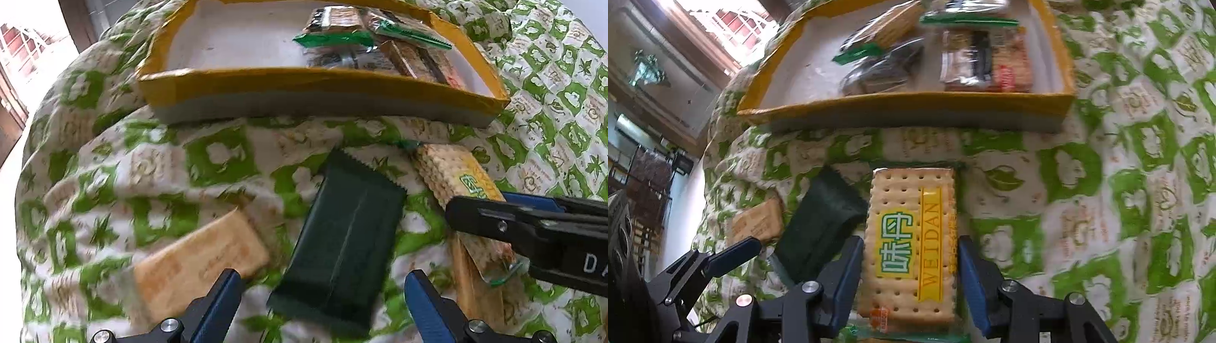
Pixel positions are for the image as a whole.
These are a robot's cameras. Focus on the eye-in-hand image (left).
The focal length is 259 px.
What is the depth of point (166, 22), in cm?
15.3
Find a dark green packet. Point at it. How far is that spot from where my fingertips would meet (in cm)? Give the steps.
Where the fingertips would meet: at (322, 268), depth ~ 13.1 cm
Dark green packet: at (347, 249), depth ~ 12.8 cm
Forward = object depth - fingertip depth = 12.8 - 13.1 = -0.3 cm
Right of the fingertips ~ 1.2 cm
Down from the fingertips ~ -1.1 cm
Distance = sqrt(forward**2 + right**2 + down**2) = sqrt((-0.3)**2 + 1.2**2 + (-1.1)**2) = 1.7 cm
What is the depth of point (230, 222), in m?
0.13
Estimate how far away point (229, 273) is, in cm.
10.4
